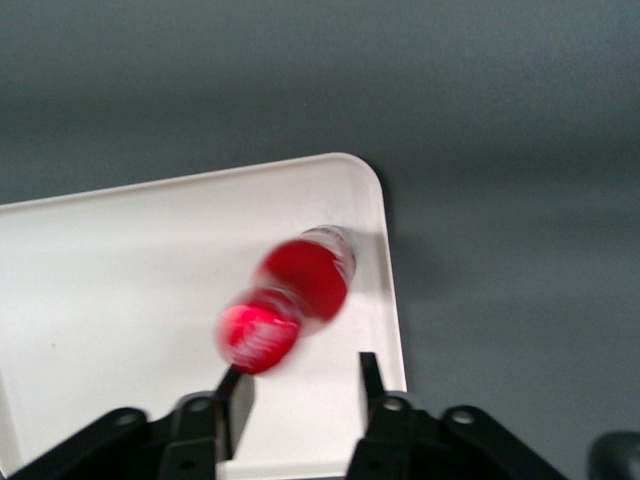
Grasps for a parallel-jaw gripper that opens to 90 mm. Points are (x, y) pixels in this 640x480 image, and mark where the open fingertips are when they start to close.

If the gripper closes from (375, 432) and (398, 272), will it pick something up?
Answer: No

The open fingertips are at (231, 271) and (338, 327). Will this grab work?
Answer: Yes

